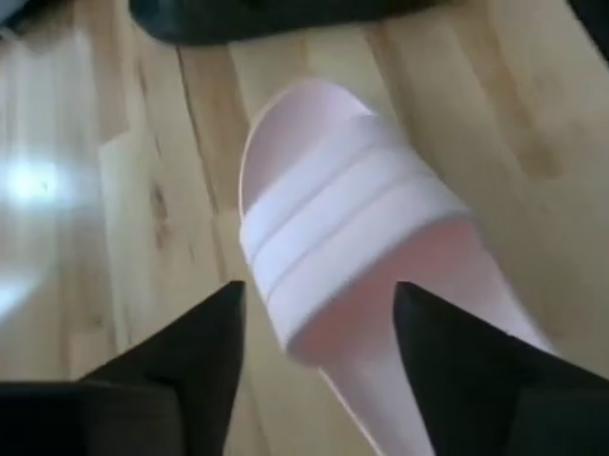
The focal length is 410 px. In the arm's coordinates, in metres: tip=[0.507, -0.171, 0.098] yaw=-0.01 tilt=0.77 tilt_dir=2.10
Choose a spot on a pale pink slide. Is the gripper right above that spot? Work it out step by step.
Pale pink slide: at (357, 222)
Going straight down, the gripper lands at: (408, 326)
Offset right in the image ≈ -0.003 m
Offset up in the image ≈ 0.034 m
Image right, in the arm's axes = (cos(yaw), sin(yaw)) = (cos(-0.01), sin(-0.01)) = (1.000, -0.010)
Image up, in the arm's axes = (-sin(yaw), cos(yaw)) = (0.010, 1.000)
Move = offset right × image right + offset up × image up = -0.003 × (1.000, -0.010) + 0.034 × (0.010, 1.000) = (-0.003, 0.034) m
Goal = tip + move = (0.507, -0.171) + (-0.003, 0.034) = (0.504, -0.137) m
Distance to move = √((-0.003)² + 0.034²) = 0.034 m
Lined up (within 0.02 m)? 0.034 ≥ 0.02, so no
